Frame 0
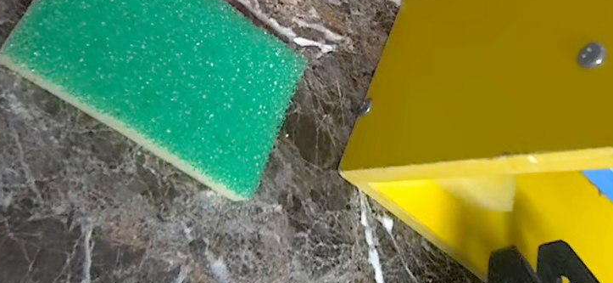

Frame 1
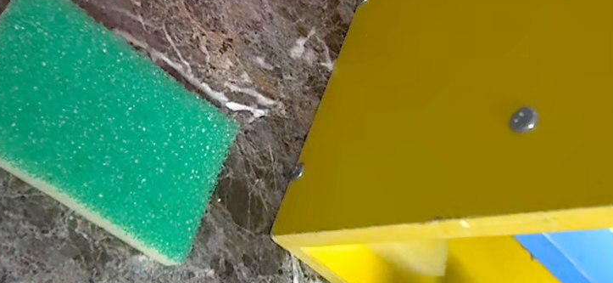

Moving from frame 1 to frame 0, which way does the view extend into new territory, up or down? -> down
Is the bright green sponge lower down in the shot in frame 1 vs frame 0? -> yes
